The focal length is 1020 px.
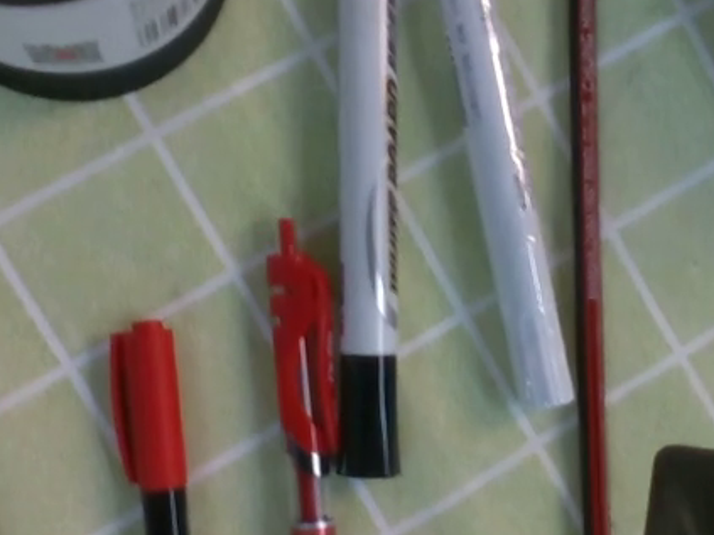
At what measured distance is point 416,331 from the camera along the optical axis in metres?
0.27

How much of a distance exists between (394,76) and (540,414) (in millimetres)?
97

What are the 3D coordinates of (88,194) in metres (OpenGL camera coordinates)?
(-0.067, 0.018, -0.259)

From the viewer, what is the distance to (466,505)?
26.8cm

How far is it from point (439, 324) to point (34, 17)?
0.13m

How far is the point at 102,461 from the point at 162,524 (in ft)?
0.08

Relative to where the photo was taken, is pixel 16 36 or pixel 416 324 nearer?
pixel 16 36

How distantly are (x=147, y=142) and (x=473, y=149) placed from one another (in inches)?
3.27

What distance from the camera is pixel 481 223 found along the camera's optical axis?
273 mm

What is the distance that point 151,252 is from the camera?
261 millimetres

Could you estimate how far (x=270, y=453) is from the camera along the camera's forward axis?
262 mm

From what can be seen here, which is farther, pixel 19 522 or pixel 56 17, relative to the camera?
pixel 19 522

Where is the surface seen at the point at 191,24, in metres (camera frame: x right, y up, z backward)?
(-0.038, 0.056, -0.241)

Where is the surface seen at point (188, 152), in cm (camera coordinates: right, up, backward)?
(-4.3, 2.9, -26.3)

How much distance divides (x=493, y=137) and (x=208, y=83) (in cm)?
7.4

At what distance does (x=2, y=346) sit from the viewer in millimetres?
254

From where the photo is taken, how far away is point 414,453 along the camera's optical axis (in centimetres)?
26.7

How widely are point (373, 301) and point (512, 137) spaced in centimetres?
5.6

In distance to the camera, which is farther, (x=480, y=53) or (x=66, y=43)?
(x=480, y=53)

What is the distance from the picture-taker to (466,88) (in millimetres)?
263

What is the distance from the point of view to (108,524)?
0.838 ft
